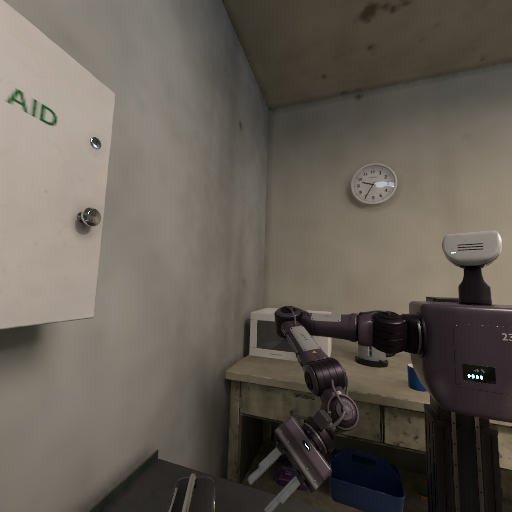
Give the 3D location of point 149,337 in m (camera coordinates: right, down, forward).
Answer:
(-0.348, 0.266, 0.832)

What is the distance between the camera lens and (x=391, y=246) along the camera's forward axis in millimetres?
1749

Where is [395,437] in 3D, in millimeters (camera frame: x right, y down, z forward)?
(574, 747, 1048)

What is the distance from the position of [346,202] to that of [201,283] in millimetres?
1284

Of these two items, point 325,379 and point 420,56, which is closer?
point 325,379

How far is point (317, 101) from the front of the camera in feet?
6.694

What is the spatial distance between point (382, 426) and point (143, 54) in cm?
165.6

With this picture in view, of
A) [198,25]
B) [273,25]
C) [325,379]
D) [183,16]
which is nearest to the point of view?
[325,379]

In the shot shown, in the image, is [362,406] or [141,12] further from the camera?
[362,406]

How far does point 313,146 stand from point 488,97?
1.132m

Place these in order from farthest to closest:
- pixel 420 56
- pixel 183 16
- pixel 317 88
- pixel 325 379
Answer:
pixel 317 88 > pixel 420 56 > pixel 183 16 > pixel 325 379

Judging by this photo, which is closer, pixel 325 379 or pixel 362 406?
pixel 325 379

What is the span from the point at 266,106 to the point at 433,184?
140.2cm

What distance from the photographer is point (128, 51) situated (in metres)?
0.756

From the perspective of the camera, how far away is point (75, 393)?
602 mm

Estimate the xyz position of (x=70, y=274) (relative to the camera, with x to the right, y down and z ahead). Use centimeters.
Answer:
(-32.1, 3.2, 44.0)

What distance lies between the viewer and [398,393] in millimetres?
1083

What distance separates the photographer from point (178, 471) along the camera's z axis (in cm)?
76.1

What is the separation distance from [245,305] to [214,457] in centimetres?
78.7

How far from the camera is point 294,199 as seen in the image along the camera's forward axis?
6.599ft

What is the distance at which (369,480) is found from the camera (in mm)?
1353

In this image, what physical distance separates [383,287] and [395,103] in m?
1.332

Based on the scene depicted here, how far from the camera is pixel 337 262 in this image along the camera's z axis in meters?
1.853
